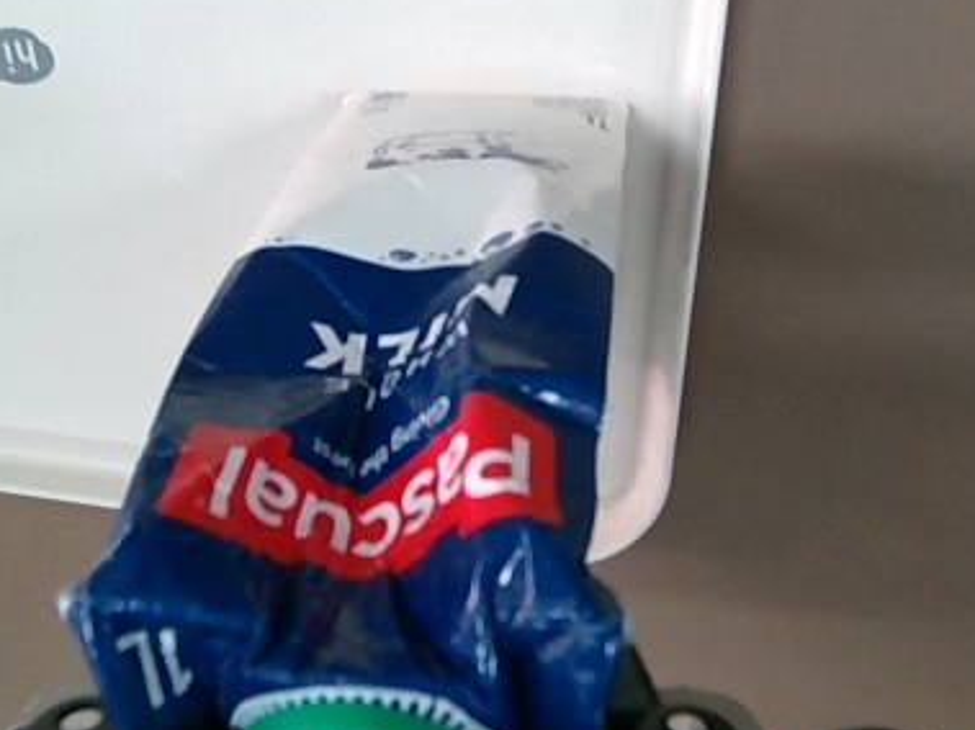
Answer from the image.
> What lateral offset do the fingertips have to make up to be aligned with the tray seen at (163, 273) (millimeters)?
It's 85 mm to the left.
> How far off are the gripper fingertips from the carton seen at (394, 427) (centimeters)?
Around 5 cm to the carton seen at (394, 427).
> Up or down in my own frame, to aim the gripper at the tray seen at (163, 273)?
Go up.
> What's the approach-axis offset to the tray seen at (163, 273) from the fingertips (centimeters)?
Something like 15 cm.
